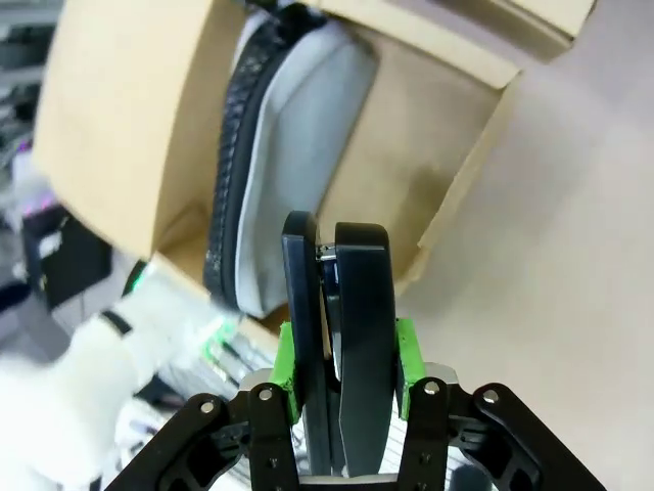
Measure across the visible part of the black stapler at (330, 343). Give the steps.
Physical size: about 3.4 cm
Edge pixels: (295, 347), (396, 336)
Size in the image = sqrt((396 - 295)^2 + (347 - 336)^2) = 102 px
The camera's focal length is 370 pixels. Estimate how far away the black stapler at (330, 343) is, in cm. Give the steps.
Depth = focal length * physical size / size in the image = 370 * 3.4 / 102 = 12.3 cm
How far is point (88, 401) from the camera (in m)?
0.321
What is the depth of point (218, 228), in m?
0.215
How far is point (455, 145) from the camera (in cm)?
24.6
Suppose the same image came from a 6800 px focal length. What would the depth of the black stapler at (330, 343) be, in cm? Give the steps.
Depth = focal length * physical size / size in the image = 6800 * 3.4 / 102 = 226.7 cm
